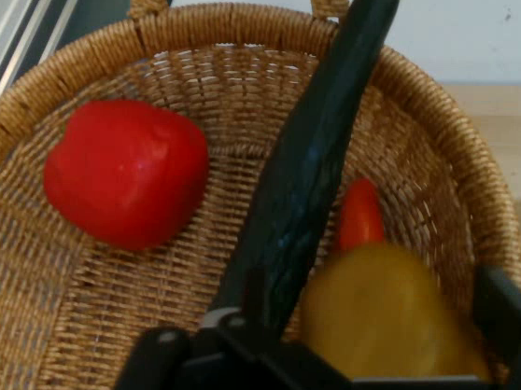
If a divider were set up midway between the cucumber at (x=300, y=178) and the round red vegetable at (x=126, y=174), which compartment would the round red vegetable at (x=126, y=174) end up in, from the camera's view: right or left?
left

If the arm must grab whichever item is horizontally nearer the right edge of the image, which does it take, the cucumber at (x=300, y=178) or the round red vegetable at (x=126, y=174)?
the cucumber

